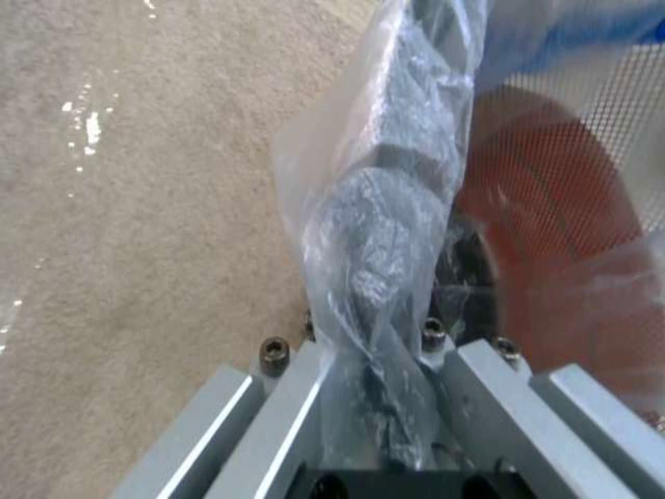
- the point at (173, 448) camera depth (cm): 6.7
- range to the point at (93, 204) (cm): 29.1
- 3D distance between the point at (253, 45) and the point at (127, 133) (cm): 14.1
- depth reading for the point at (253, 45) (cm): 35.7
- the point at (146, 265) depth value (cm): 29.5
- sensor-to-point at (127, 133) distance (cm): 30.8
